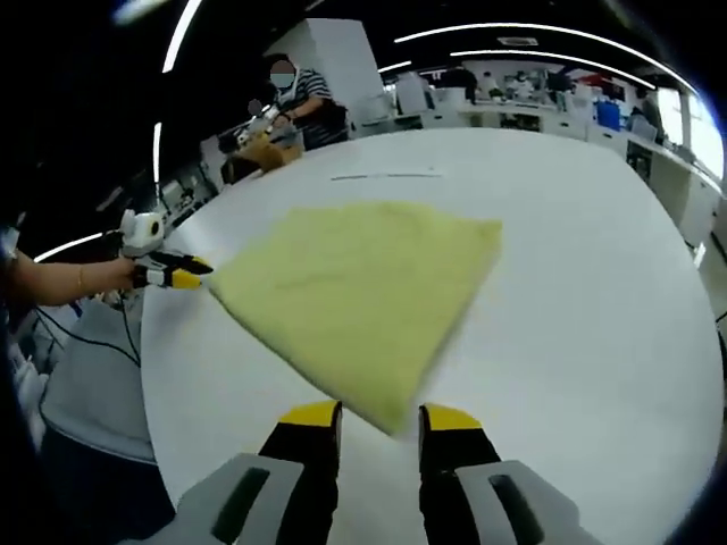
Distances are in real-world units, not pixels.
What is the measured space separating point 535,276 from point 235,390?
0.271 meters

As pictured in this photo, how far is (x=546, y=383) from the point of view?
11.1 centimetres

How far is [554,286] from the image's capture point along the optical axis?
0.515ft

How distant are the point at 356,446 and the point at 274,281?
8.08 inches

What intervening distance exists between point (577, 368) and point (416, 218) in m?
0.228

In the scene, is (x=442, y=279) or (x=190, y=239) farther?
(x=190, y=239)

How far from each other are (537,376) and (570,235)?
174 millimetres

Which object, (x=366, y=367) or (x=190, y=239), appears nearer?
(x=366, y=367)

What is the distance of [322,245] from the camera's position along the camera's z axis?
0.939 feet

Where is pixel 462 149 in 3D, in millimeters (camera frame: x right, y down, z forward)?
(213, -354, 488)

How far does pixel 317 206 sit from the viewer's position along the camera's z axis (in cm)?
41.8

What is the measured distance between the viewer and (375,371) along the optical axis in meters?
0.152

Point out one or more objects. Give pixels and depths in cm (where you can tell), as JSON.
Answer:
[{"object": "strip", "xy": [385, 176], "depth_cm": 43.8}, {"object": "person", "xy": [298, 95]}, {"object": "garment", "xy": [352, 288], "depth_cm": 21.2}]

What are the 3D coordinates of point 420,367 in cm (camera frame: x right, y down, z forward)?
(2.8, 4.7, 14.6)

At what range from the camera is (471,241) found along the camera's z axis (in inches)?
8.69

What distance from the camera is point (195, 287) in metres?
0.298

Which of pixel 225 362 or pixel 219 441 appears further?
pixel 225 362

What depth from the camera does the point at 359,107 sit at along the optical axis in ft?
7.521
